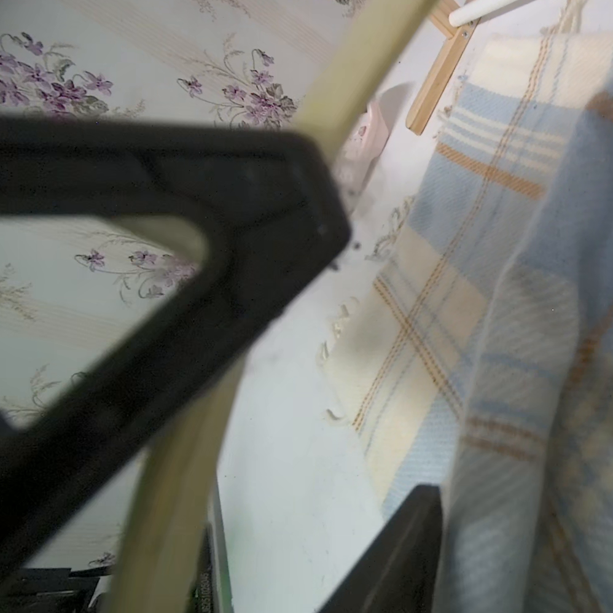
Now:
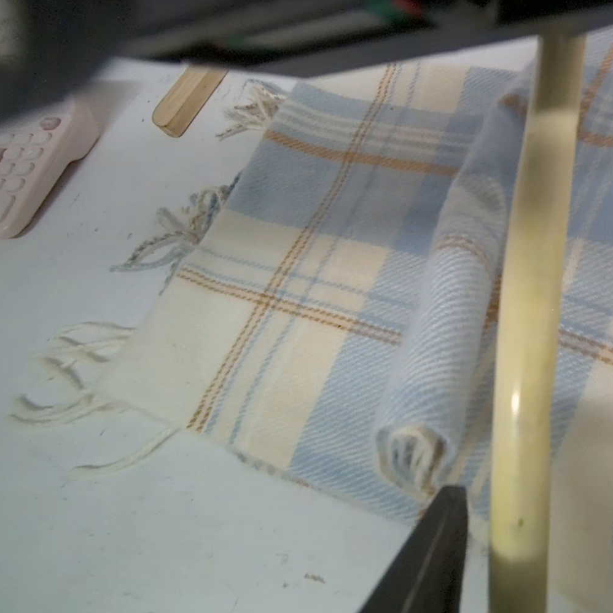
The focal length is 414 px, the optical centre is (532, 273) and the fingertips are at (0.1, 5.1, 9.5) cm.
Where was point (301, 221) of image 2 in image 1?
[443, 247]
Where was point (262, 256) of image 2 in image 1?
[415, 278]
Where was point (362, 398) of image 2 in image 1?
[428, 475]
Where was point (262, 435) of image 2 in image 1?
[378, 460]
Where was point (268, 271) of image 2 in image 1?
[414, 295]
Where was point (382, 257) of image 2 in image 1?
[480, 310]
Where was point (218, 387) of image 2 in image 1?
[369, 398]
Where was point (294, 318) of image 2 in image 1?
[415, 354]
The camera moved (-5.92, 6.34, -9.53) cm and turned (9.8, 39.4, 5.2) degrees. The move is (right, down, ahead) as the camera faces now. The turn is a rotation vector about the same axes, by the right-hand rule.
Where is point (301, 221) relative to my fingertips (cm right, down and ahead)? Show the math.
Same point in image 1: (443, 247)
Lens distortion: small
With the camera's turn undone = (443, 247) rotated by (-9.8, -39.4, -5.2) degrees = (8, 359)
Disparity in x = 8 - 301 = -293 px
Pixels from centre = 8 - 532 = -524 px
Depth = (focal length × move right - pixels from centre × move ahead) / disparity = (414 × (-5.92) - (-524) × (-9.53)) / (-293) = (-2450.88 - 4993.72) / (-293) = -7444.6 / (-293) = 25.4 cm
Right of the camera ≈ -14.2 cm
Down from the camera ≈ -3.0 cm
Offset = (right, down, depth) - fingertips = (-14.2, -3.0, 25.4) - (0.1, 5.1, 9.5) = (-14.3, -8.1, 15.9) cm
Between the fingers? no
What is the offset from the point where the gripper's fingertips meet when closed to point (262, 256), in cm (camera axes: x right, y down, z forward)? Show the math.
Same point in image 1: (415, 278)
Lens distortion: small
With the camera's turn undone = (415, 278) rotated by (-9.8, -39.4, -5.2) degrees = (-69, 421)
Disparity in x = -69 - 262 = -331 px
Pixels from centre = -69 - 532 = -601 px
Depth = (focal length × move right - pixels from centre × move ahead) / disparity = (414 × (-5.92) - (-601) × (-9.53)) / (-331) = (-2450.88 - 5727.53) / (-331) = -8178.41 / (-331) = 24.7 cm
Right of the camera = (x - centre x) × depth / focal length = (262 - 532) × 24.7 / 414 = -16.1 cm
Down from the camera = (y - centre y) × depth / focal length = (256 - 273) × 24.7 / 414 = -1.0 cm
Offset = (right, down, depth) - fingertips = (-16.1, -1.0, 24.7) - (0.1, 5.1, 9.5) = (-16.2, -6.1, 15.2) cm
Between the fingers? no
